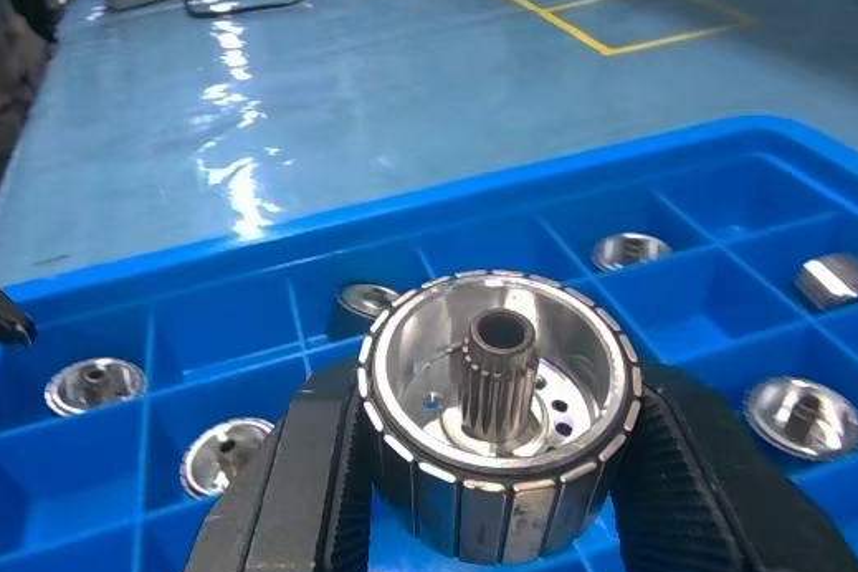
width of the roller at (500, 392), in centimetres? Approximately 3.4cm.
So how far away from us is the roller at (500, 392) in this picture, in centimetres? The camera is 7.8cm from the roller at (500, 392).
